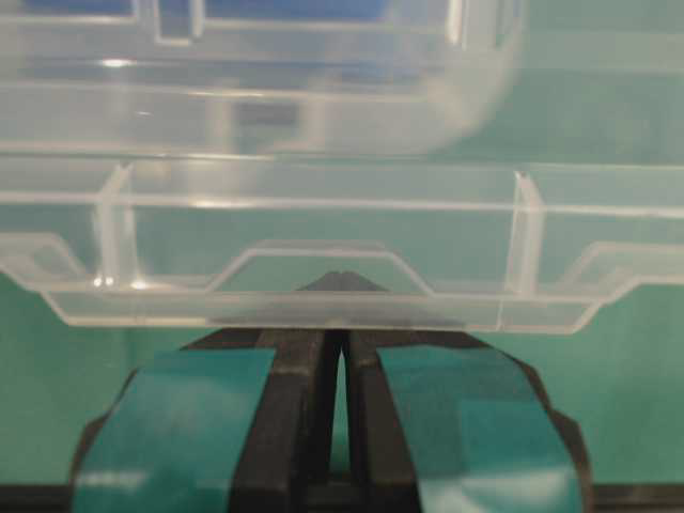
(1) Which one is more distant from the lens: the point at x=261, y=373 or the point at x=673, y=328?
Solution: the point at x=673, y=328
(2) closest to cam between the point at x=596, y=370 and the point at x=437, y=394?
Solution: the point at x=437, y=394
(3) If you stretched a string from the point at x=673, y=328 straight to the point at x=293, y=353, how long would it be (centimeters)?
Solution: 30.8 cm
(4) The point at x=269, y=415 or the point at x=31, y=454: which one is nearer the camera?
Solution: the point at x=269, y=415
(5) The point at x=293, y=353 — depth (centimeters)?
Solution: 9.3 cm
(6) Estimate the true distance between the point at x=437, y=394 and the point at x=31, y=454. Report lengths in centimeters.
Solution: 35.6 cm
